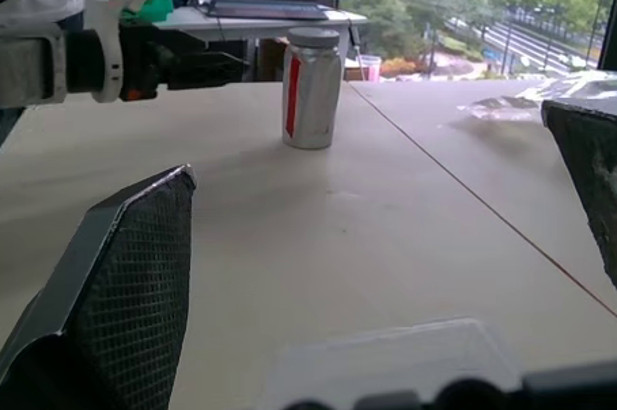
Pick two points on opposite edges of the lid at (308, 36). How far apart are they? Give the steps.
Physical span ≈ 4.7 cm
Endpoints: (288, 35), (338, 39)
Span in pixels = √((338 - 288)² + (39 - 35)²) = 50 px
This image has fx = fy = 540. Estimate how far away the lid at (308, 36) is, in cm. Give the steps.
Depth = focal length × physical span / span in pixels = 540 × 4.7 / 50 = 50.8 cm
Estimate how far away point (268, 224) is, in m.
0.391
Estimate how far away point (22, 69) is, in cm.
35.3
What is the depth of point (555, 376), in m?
0.049
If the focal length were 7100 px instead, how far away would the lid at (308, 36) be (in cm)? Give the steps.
Depth = focal length × physical span / span in pixels = 7100 × 4.7 / 50 = 667.4 cm
